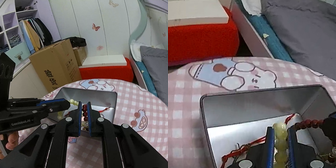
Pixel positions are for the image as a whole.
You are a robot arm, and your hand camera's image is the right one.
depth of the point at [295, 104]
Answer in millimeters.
It's about 209 mm away.

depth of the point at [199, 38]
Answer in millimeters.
The camera is 996 mm from the point at [199, 38].

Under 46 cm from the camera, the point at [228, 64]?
yep

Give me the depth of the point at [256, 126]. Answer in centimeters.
Approximately 21.0 cm.

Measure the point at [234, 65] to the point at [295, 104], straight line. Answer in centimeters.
approx 11.5 cm

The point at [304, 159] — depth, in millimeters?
Around 79 mm.

